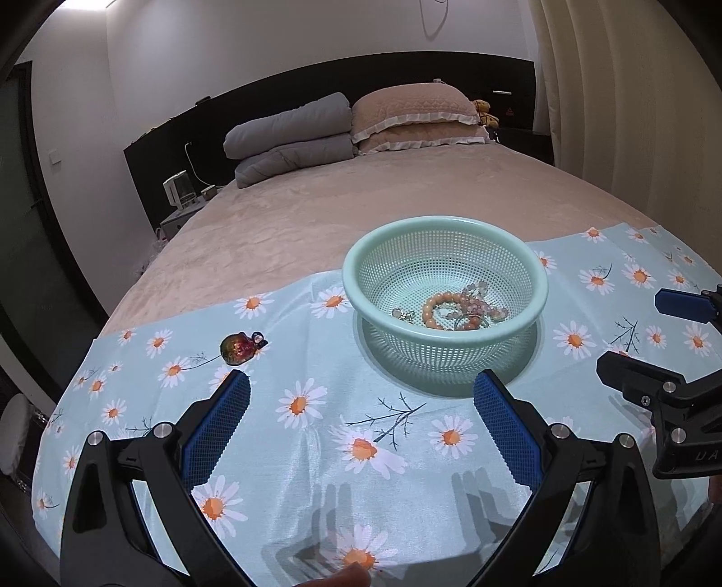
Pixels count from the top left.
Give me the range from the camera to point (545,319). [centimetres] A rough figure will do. 27 cm.
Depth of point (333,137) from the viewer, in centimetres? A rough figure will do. 116 cm.
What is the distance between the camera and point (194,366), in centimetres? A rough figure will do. 31 cm.
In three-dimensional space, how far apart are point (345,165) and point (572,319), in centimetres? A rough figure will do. 104 cm.
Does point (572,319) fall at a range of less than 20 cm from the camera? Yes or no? No.
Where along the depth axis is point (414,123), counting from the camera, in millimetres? 1137 mm.
